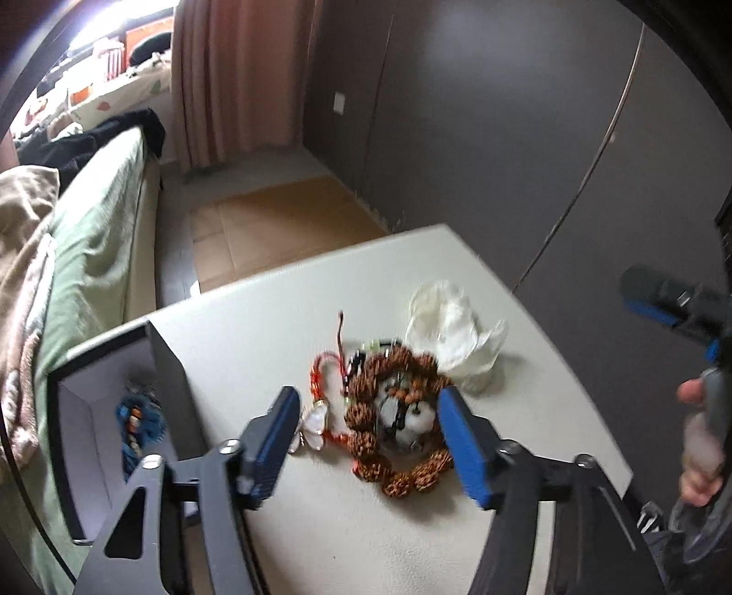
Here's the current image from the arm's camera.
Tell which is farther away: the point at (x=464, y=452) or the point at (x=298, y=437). the point at (x=298, y=437)
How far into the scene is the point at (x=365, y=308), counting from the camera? about 9 inches
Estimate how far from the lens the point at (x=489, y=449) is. about 3 inches
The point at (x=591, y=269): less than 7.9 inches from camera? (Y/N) N
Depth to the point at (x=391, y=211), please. about 38 inches
